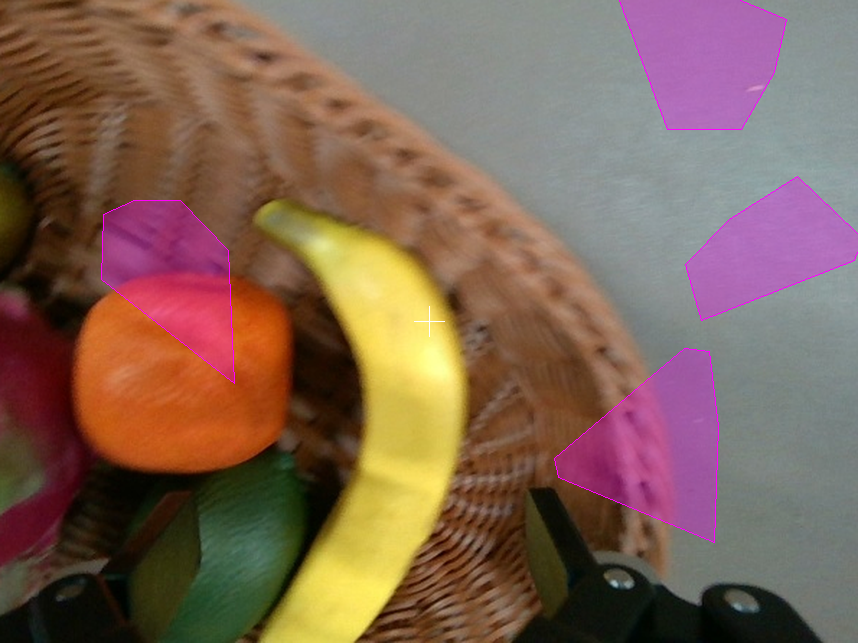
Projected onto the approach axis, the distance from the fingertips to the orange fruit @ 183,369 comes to 1.2 centimetres.
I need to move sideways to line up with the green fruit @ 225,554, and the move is 5.0 centimetres left.
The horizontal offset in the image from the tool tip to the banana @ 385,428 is 0.6 centimetres right.
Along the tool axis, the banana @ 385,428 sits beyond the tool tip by 3.2 centimetres.
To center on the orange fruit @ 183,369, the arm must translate left.
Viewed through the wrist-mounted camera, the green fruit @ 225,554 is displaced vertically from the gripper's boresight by 3.3 centimetres down.
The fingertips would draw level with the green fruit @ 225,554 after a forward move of 2.7 centimetres.
